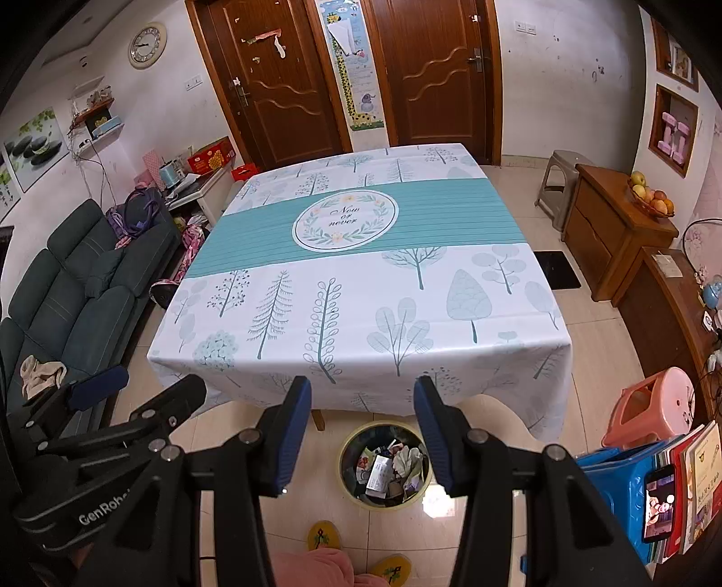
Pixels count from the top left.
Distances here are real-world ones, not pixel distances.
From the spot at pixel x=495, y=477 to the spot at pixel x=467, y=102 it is 97 inches.
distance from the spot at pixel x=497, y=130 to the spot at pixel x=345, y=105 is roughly 47 inches
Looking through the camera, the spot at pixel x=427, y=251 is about 16 inches away.
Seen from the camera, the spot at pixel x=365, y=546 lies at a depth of 25 inches.
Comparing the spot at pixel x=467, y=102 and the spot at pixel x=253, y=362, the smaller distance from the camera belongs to the spot at pixel x=253, y=362.
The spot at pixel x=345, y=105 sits 63 inches from the camera.
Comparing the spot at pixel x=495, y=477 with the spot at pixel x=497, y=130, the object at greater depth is the spot at pixel x=497, y=130.
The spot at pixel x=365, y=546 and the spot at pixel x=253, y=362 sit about 29 inches from each other.
